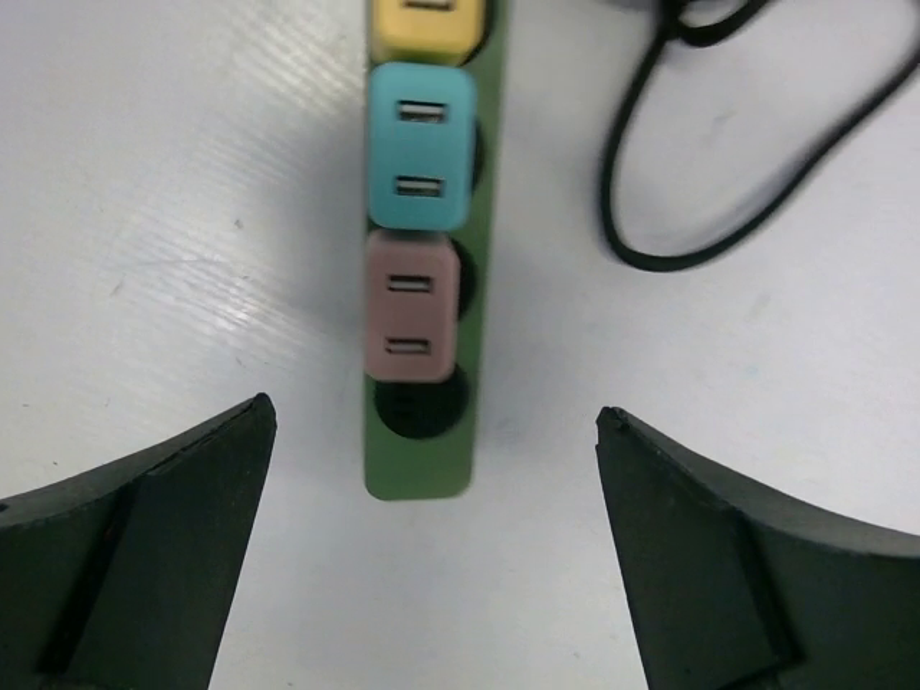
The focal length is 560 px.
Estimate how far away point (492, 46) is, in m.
0.182
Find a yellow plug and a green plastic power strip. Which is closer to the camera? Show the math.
Yellow plug: pixel (439, 32), depth ~ 13.5 cm
Green plastic power strip: pixel (404, 467), depth ~ 23.0 cm
Compare the depths: 13.5 < 23.0
Closer to the camera: yellow plug
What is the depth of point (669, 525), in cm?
9.8
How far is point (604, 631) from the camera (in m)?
0.323
